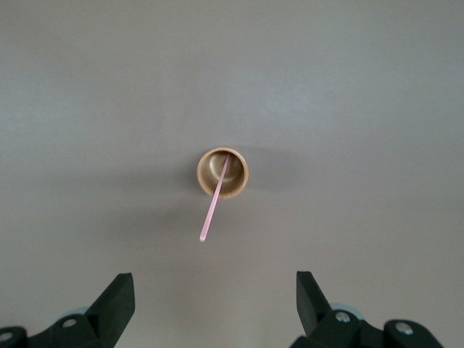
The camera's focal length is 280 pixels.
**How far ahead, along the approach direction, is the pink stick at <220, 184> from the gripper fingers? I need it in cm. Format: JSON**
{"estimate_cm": 29.6}

